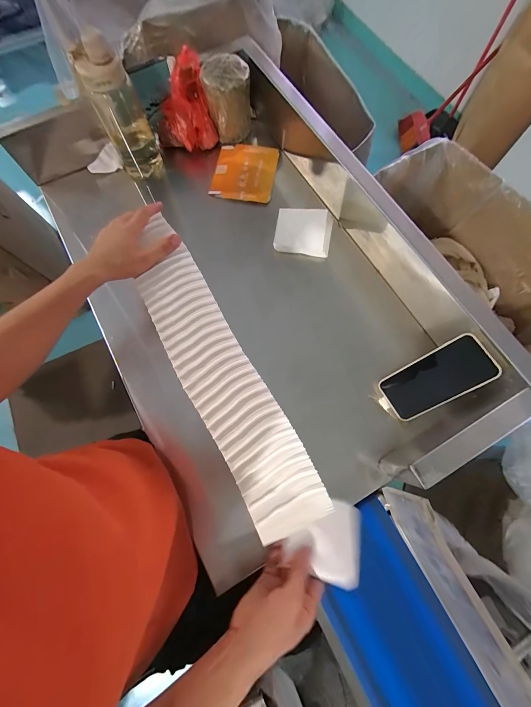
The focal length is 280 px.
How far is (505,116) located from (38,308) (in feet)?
6.422

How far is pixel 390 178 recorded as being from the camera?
0.737 m

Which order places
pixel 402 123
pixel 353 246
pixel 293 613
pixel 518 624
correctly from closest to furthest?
1. pixel 293 613
2. pixel 518 624
3. pixel 353 246
4. pixel 402 123

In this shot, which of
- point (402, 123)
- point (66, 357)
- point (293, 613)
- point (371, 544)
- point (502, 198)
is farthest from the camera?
point (402, 123)

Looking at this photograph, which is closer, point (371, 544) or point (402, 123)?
point (371, 544)

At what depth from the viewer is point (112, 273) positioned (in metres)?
0.397

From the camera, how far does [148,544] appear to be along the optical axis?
0.917 feet

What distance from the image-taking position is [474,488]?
76.6cm

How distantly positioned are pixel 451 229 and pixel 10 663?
114.5cm

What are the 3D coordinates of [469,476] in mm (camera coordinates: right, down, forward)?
(564, 340, 787)

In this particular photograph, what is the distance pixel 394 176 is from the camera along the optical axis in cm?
73.9

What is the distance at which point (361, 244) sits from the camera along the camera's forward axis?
532 millimetres

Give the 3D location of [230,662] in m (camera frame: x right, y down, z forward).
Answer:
(-0.034, 0.309, 0.284)

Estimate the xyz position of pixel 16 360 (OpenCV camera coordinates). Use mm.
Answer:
(-311, 9, 356)

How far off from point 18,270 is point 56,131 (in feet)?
2.438

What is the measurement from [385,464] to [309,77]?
139.1 cm

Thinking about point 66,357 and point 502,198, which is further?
point 66,357

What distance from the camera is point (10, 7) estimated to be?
4.868ft

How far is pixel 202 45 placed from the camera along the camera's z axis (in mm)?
599

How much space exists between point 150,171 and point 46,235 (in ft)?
2.929

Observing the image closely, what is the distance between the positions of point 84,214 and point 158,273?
37.9 cm

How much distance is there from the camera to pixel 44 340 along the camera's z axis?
376mm

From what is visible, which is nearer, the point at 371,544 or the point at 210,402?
the point at 210,402
